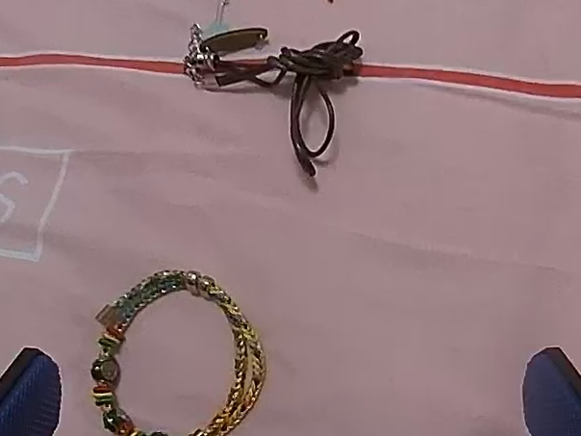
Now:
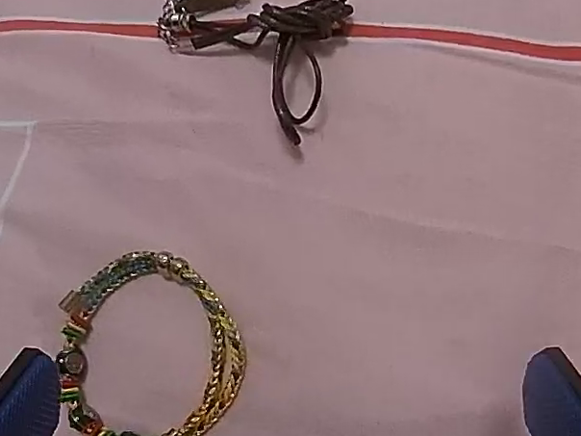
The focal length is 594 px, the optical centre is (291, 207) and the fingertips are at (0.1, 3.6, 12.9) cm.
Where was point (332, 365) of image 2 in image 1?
[343, 372]
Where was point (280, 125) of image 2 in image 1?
[297, 158]
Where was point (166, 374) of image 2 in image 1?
[193, 380]
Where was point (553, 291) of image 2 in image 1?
[543, 306]
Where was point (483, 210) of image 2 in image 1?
[480, 234]
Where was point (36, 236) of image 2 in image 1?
[73, 255]
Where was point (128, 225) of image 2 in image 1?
[159, 246]
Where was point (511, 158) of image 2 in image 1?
[506, 187]
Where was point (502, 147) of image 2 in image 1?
[498, 178]
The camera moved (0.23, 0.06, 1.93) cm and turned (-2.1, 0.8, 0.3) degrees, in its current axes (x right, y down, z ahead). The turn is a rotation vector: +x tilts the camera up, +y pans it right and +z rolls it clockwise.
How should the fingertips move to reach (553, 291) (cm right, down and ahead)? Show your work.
Same point in image 1: (543, 306)
Lens distortion: significant, but it mostly cancels in the depth
Without the rotation = (543, 306) rotated by (2.1, -0.8, -0.3) degrees = (532, 282)
Shift in x = 532 − 553 = -21 px
Pixels from centre = 532 − 291 = 241 px
Depth = (focal length × move right − pixels from centre × move ahead) / shift = (594 × 0.23 − 241 × 1.93) / (-21) = (136.62 − 465.13) / (-21) = -328.51 / (-21) = 15.6 cm
Right of the camera ≈ 7.4 cm
Down from the camera ≈ 2.4 cm
From the fingertips = (right, down, depth) − fingertips = (7.4, 2.4, 15.6) − (0.1, 3.6, 12.9) = (7.3, -1.2, 2.7) cm
Between the fingers? no
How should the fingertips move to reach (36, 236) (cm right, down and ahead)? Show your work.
Same point in image 1: (73, 255)
Lens distortion: too large to triangulate
Estimated depth ≈ 17.4 cm
Right of the camera ≈ -8.0 cm
Down from the camera ≈ 0.9 cm
From the fingertips = (right, down, depth) − fingertips = (-8.0, 0.9, 17.4) − (0.1, 3.6, 12.9) = (-8.1, -2.7, 4.5) cm
Between the fingers? no
